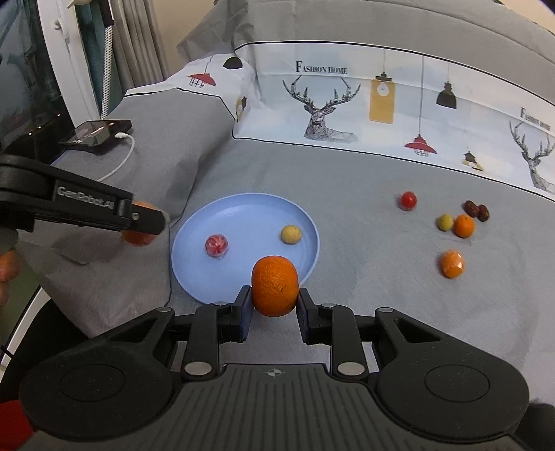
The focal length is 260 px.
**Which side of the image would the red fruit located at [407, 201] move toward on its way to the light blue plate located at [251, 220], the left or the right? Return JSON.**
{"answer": "left"}

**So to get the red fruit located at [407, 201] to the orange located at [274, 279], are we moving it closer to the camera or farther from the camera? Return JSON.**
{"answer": "closer"}

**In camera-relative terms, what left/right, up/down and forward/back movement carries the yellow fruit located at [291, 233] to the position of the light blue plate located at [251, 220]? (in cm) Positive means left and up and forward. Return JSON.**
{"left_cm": 5.9, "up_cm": 2.1, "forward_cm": 4.3}

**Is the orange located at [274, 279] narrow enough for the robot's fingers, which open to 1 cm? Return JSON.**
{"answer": false}

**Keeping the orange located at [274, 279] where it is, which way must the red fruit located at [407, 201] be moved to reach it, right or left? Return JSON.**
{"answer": "left"}

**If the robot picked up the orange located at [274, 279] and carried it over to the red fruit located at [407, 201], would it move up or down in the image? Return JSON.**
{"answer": "up"}

